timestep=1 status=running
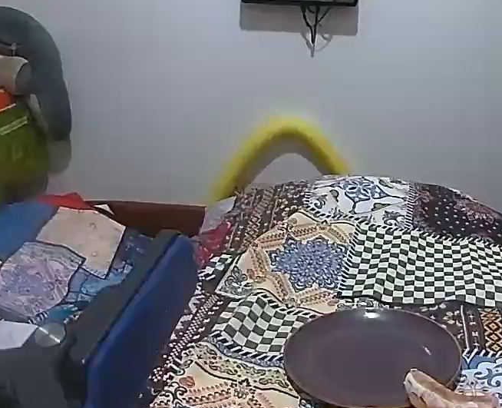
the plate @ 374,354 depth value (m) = 0.52
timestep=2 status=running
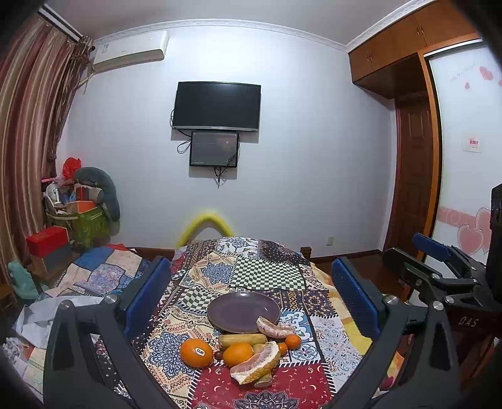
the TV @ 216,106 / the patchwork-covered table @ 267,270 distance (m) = 1.32
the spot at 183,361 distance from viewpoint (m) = 0.27
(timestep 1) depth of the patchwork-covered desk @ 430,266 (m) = 0.69
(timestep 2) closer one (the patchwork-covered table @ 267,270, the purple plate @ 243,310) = purple plate
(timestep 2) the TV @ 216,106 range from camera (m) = 1.44
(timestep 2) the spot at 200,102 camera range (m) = 1.41
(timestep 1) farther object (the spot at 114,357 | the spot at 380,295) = spot at 380,295
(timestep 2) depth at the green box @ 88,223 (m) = 1.13
